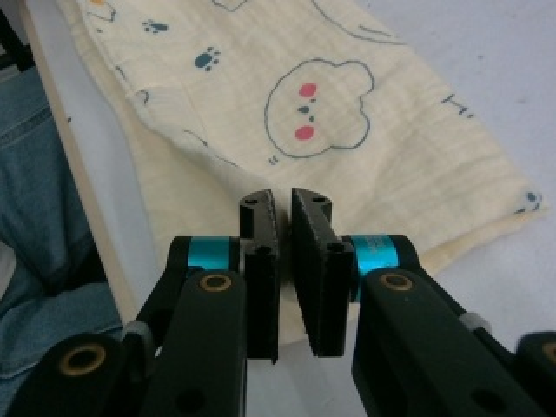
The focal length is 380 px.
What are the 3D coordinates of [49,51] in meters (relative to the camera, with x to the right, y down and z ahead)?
(-0.146, -0.101, 0.227)

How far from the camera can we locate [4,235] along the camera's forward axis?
295 millimetres

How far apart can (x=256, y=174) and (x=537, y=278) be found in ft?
0.358

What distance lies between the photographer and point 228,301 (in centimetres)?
6.4

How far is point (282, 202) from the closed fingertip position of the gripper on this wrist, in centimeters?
3.0

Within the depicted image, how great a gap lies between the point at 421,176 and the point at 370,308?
10.5 cm

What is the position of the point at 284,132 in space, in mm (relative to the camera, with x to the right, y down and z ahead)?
(2, -35, 177)

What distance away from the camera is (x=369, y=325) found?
7.0cm

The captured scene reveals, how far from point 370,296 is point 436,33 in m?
0.178

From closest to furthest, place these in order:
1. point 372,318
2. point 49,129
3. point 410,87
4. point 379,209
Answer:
1. point 372,318
2. point 379,209
3. point 410,87
4. point 49,129

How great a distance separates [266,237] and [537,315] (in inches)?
4.04

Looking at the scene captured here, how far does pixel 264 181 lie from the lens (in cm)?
15.6

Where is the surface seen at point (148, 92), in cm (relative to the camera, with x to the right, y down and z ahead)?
(-6.8, -6.0, 19.1)

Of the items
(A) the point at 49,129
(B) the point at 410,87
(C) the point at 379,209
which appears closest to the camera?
(C) the point at 379,209

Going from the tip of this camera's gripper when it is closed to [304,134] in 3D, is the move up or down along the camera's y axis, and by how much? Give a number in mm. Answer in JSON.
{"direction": "up", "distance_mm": 42}

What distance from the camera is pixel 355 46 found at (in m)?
0.200

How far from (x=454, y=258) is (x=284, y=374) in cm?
7.4

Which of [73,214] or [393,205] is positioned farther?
[73,214]

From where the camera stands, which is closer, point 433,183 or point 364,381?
point 364,381

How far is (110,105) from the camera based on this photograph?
19.8cm

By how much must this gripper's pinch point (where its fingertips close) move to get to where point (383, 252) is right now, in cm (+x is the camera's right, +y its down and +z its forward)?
(2.5, 0.1, -2.6)

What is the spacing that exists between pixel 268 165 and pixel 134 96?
0.082m

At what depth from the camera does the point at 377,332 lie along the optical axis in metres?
0.066

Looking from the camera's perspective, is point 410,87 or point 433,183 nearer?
point 433,183

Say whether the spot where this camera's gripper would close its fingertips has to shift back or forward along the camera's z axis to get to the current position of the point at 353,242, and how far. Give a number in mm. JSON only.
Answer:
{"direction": "back", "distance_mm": 24}

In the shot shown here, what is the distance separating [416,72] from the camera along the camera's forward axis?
0.188 meters

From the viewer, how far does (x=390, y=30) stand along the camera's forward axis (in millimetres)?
203
